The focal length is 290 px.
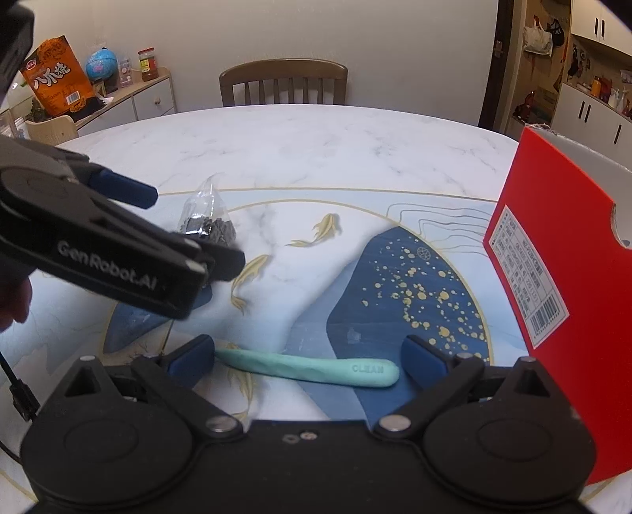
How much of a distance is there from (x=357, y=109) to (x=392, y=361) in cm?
45.7

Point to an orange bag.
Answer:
(59, 79)

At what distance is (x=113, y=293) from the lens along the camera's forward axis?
0.249ft

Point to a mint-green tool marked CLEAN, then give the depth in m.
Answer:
(316,369), 0.140 m

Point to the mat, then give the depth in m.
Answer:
[316,276], 0.193 m

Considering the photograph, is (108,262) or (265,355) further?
(265,355)

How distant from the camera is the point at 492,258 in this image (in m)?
0.202

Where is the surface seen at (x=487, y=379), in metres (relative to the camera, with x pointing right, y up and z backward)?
(0.056, -0.035, -0.075)

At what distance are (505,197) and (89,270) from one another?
0.798ft

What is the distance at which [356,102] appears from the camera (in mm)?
1006

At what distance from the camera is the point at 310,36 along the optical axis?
817 mm

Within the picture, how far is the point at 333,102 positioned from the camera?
96.1 cm

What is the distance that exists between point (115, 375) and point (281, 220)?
0.183 meters

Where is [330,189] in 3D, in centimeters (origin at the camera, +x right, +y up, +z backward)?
(2.0, 7.5, -26.8)

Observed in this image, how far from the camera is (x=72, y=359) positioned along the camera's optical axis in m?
0.140

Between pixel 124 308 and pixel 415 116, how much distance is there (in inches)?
20.51

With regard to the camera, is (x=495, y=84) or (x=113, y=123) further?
(x=495, y=84)

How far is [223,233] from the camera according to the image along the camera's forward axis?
0.187 m

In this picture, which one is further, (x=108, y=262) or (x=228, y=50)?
(x=228, y=50)

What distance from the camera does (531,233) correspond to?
0.492 ft
